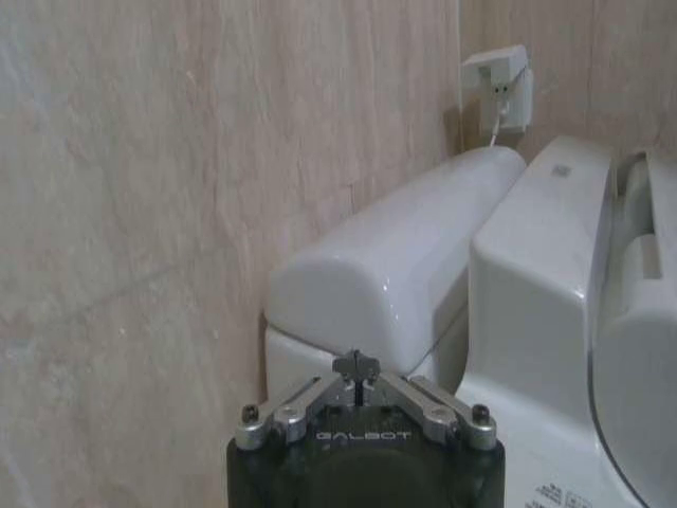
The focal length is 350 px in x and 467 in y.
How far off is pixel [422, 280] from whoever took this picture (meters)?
The depth is 0.276 m.
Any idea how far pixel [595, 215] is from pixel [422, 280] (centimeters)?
Approximately 14.3 cm.
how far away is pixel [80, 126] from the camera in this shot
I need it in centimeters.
Estimated at 23.5 cm.
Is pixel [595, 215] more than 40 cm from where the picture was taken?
No.
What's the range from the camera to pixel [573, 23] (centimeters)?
That's 65.4 cm.
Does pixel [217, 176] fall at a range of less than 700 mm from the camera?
Yes.
